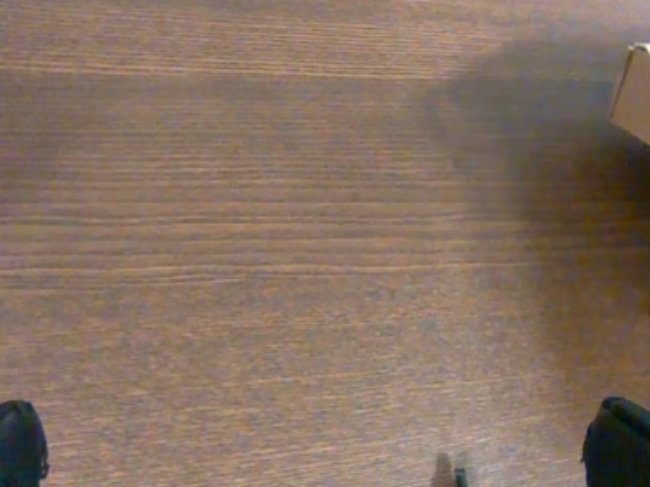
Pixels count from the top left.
Guess how far the spot at pixel (x=590, y=295) is from the lens.
A. 14.9 cm
B. 28.1 cm
B
the depth at the spot at pixel (x=387, y=113)?
A. 20.6 cm
B. 29.0 cm
B
How big is the depth gap between the spot at pixel (x=583, y=25) and the spot at pixel (x=4, y=359)?
A. 2.3 cm
B. 3.9 cm
C. 10.9 cm
D. 6.5 cm
C
Between the spot at pixel (x=106, y=411) and the spot at pixel (x=262, y=66), which is at greater depth?
A. the spot at pixel (x=106, y=411)
B. the spot at pixel (x=262, y=66)
B
Between the spot at pixel (x=387, y=113) and the spot at pixel (x=267, y=198), how far is it?
A. 2.6 cm
B. 4.5 cm
C. 7.9 cm
D. 1.5 cm
C
I want to know how far the spot at pixel (x=267, y=198) is from the camera.
A. 40.0 cm
B. 26.5 cm
C. 60.4 cm
B
Between the spot at pixel (x=590, y=295) and the spot at pixel (x=583, y=25), what's the distance?
A. 16.7 cm
B. 11.7 cm
A
